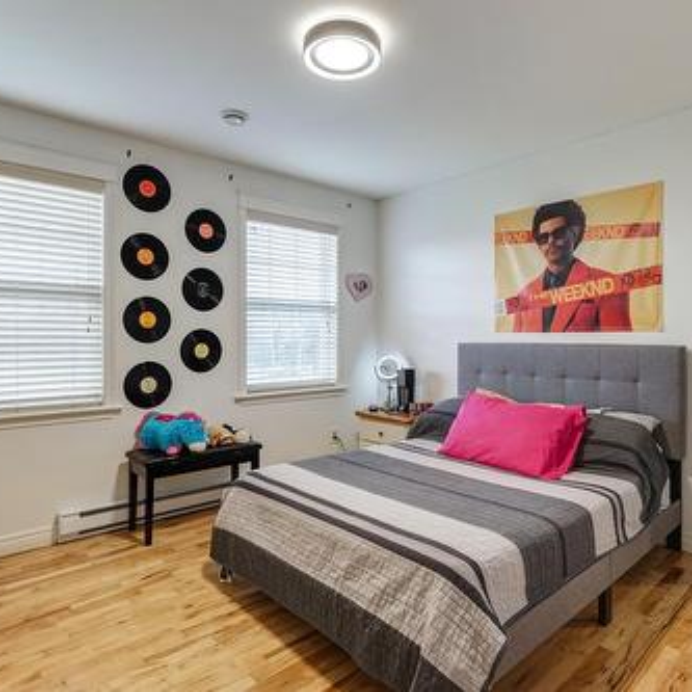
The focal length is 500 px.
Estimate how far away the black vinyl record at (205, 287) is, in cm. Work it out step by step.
Edges: (203, 267), (203, 312)
Actual span ≈ 31.2 cm
Span in the image = 312 - 267 = 45 px
Depth = focal length × actual span / span in the image = 500 × 31.2 / 45 = 346.7 cm
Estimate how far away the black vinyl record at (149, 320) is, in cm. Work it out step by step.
Edges: (121, 320), (171, 320)
Actual span ≈ 32.2 cm
Span in the image = 171 - 121 = 50 px
Depth = focal length × actual span / span in the image = 500 × 32.2 / 50 = 322.0 cm
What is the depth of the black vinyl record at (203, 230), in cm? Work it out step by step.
Edges: (205, 208), (205, 253)
Actual span ≈ 31.1 cm
Span in the image = 253 - 208 = 45 px
Depth = focal length × actual span / span in the image = 500 × 31.1 / 45 = 345.6 cm
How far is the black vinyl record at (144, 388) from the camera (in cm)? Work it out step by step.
Edges: (122, 385), (172, 385)
Actual span ≈ 32.7 cm
Span in the image = 172 - 122 = 50 px
Depth = focal length × actual span / span in the image = 500 × 32.7 / 50 = 327.0 cm
